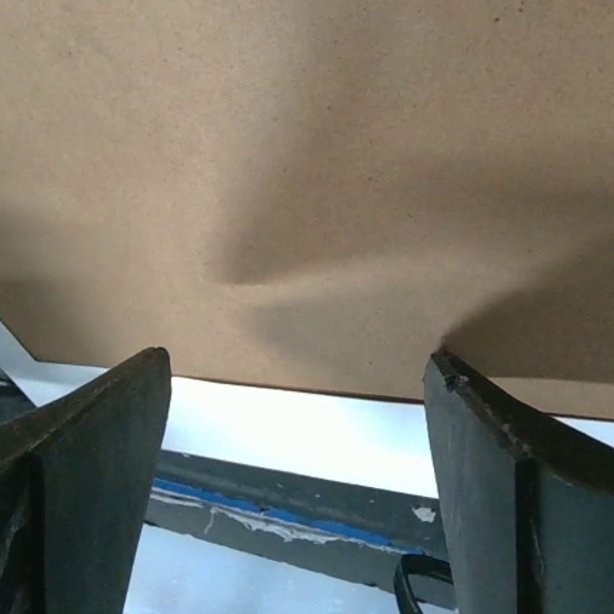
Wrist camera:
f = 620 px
The approach-axis offset between the TCP and the plain brown cardboard backing board located at [286, 159] is 18 mm.
